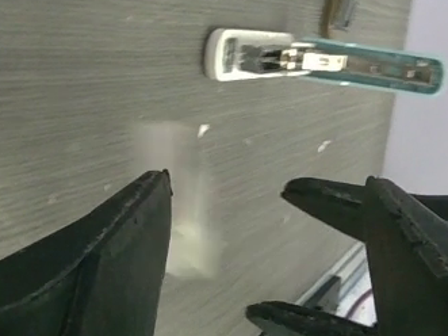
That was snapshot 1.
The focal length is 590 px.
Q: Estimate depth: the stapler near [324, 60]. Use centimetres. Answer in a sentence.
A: From where the picture was taken, the stapler near [324, 60] is about 38.1 cm away.
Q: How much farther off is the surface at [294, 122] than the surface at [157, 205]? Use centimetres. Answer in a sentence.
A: With the surface at [157, 205] set to zero depth, the surface at [294, 122] sits at 33.2 cm.
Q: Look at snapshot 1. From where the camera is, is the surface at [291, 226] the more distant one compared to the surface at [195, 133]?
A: yes
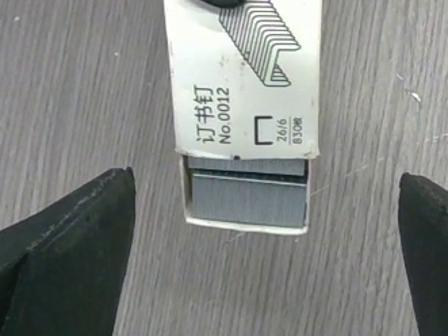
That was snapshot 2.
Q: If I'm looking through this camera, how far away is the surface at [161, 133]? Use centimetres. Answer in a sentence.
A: From the look of it, the surface at [161, 133] is 26.2 cm from the camera.
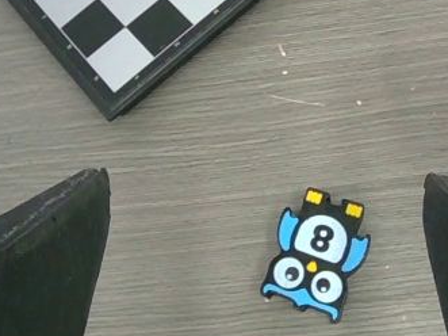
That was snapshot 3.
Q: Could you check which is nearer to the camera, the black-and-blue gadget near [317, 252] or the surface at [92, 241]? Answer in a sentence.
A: The nearer to the camera, of the black-and-blue gadget near [317, 252] and the surface at [92, 241], is the surface at [92, 241].
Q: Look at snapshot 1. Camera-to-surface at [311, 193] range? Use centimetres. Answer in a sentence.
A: The z-distance from the camera to the surface at [311, 193] is 18.3 cm.
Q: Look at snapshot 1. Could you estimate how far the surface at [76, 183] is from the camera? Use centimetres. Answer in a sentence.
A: From the lens, the surface at [76, 183] is about 25.8 cm away.
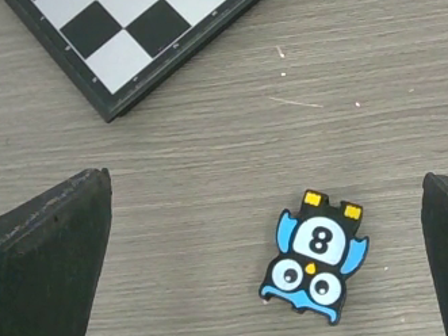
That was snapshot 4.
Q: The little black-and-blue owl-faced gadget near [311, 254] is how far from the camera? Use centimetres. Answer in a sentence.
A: The distance between the lens and the little black-and-blue owl-faced gadget near [311, 254] is 33.9 cm.
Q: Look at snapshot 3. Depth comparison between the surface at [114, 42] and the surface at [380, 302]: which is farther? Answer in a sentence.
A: Between the surface at [380, 302] and the surface at [114, 42], the one that lies farther from the camera is the surface at [114, 42].
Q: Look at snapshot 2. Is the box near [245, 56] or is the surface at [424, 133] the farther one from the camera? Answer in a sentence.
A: Between the box near [245, 56] and the surface at [424, 133], the object deeper in the scene is the surface at [424, 133].
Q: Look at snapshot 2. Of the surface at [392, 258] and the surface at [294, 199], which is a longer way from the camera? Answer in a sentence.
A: Ranking the surface at [392, 258] and the surface at [294, 199] by depth, the farther comes out as the surface at [392, 258].
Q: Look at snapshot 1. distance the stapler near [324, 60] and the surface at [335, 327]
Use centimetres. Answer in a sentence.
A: The stapler near [324, 60] and the surface at [335, 327] sit about 24.7 cm from each other.
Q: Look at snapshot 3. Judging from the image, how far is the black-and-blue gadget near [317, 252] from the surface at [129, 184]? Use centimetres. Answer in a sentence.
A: The distance separating the black-and-blue gadget near [317, 252] and the surface at [129, 184] is roughly 13.5 cm.
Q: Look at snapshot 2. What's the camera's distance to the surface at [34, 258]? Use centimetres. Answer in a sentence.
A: The camera is separated from the surface at [34, 258] by 9.3 cm.
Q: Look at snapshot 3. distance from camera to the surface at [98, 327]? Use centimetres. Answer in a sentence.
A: The depth at the surface at [98, 327] is 37.4 cm.
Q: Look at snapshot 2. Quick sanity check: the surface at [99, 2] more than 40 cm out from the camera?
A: no
